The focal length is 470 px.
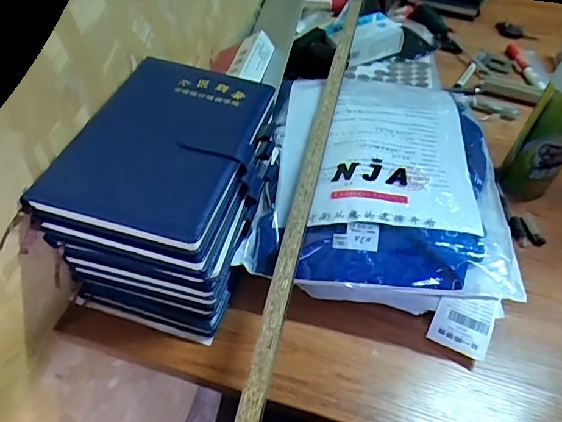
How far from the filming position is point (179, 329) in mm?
460

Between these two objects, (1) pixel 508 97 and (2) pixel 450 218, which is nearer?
(2) pixel 450 218

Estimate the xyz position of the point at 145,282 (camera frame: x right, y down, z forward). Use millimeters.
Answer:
(-124, 65, 432)

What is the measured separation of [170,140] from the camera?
1.335ft

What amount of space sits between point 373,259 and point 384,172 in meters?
0.11

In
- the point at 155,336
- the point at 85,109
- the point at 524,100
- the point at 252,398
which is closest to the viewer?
the point at 252,398

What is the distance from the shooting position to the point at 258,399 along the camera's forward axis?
0.36m

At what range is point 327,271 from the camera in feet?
1.47

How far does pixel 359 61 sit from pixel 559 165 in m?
0.34

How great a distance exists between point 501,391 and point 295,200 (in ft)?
0.88

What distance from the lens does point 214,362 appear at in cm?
44.8

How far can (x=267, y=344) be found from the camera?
392 millimetres

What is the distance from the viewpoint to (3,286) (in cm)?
37.3

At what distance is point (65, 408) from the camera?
520mm

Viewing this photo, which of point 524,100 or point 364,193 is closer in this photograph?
point 364,193

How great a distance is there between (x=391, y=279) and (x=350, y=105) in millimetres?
238

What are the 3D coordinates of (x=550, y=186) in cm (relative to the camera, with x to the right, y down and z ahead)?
(33.8, -3.0, 59.0)

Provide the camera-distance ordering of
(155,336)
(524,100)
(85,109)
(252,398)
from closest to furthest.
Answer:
(252,398)
(85,109)
(155,336)
(524,100)

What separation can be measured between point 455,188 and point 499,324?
0.481 ft

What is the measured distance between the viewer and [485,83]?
76.4cm

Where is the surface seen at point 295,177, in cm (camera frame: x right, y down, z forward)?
(1.6, -3.6, 49.6)

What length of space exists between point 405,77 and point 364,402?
50.1 centimetres

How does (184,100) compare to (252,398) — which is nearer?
(252,398)
